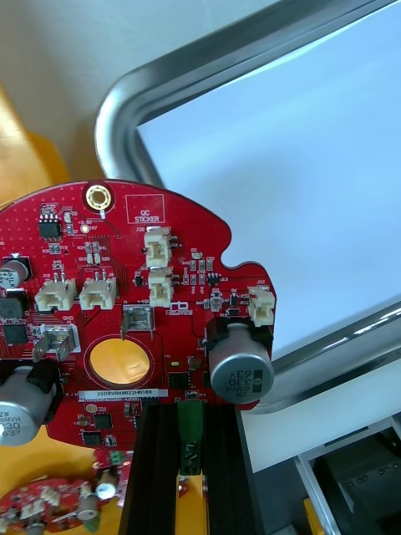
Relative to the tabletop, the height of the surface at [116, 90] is 3.0 cm.
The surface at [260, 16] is 3.1 cm above the tabletop.
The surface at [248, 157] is 0.0 cm above the tabletop.
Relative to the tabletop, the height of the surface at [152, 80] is 3.0 cm.
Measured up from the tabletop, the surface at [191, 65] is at 3.0 cm.
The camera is 22.2 cm above the tabletop.
